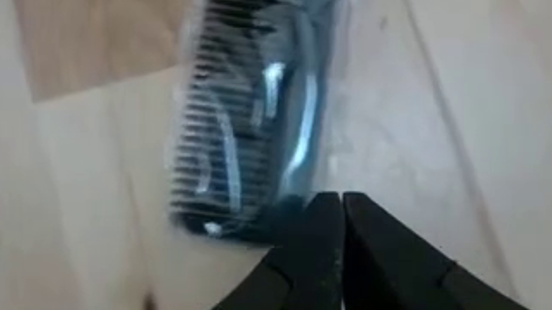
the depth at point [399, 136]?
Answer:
~126 mm
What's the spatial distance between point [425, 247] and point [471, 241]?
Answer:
~49 mm
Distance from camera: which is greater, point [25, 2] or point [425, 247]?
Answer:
point [25, 2]
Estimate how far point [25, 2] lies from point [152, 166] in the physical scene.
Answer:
~47 mm
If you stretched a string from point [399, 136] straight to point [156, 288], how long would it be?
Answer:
~62 mm
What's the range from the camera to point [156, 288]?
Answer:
~117 mm
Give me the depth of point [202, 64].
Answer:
~124 mm
